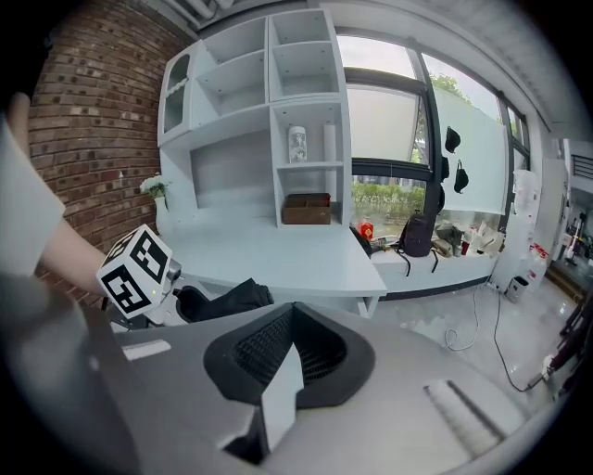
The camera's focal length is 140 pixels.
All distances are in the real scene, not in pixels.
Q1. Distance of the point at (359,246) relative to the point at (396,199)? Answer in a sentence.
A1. Between the point at (396,199) and the point at (359,246), the distance is 116.8cm.

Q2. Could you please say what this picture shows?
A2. It shows a wide-angle view from a gripper's camera of a light-coloured desk and shelf unit in a room with large windows.

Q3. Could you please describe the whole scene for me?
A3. A fisheye view shows a pale desk with open shelving above it, set in a room with large windows and a patterned wall on the left. A person's arm is visible on the left beside a cube with black-and-white markers, and parts of a gripper fill the foreground. Various items, including a dark backpack, sit along the windowsill.

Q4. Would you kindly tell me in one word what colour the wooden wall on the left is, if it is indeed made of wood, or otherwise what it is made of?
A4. Brick

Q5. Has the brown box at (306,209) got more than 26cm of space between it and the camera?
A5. Yes

